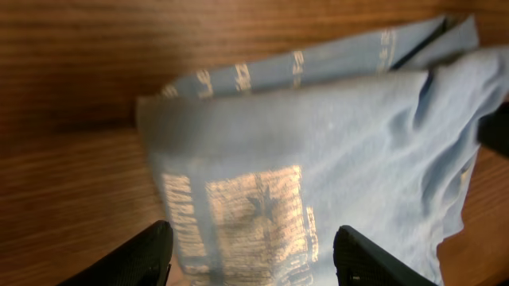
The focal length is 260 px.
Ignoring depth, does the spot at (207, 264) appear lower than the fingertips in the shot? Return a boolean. True.
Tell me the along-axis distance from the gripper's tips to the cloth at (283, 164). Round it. Looks like 2 in.
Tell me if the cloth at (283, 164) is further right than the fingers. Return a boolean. true
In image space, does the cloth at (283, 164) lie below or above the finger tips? The cloth at (283, 164) appears above the finger tips in the image.
